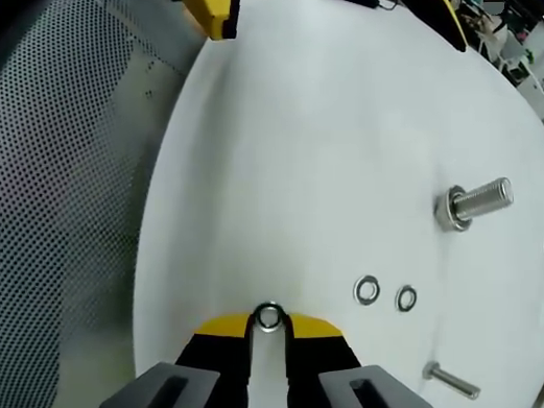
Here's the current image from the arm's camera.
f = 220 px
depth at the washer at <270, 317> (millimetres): 117
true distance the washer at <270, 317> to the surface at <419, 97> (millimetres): 238
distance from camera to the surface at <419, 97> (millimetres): 171
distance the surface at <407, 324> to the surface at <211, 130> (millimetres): 195
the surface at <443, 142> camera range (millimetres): 158
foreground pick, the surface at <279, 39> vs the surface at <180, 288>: surface at <180, 288>
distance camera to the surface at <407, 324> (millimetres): 117
